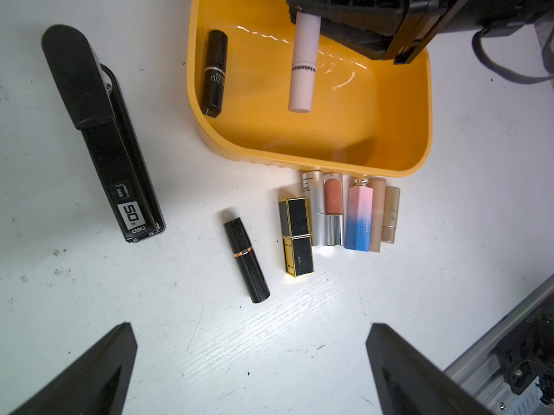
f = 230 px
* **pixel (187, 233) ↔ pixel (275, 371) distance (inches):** 6.3
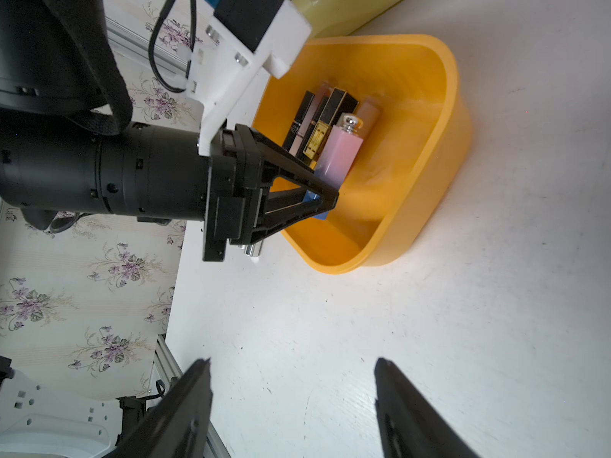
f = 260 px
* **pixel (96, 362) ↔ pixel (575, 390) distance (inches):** 34.8
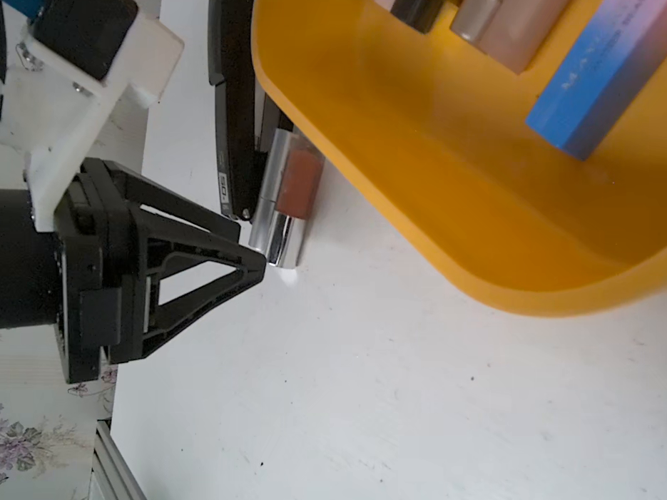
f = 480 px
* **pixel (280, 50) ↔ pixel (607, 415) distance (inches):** 8.5
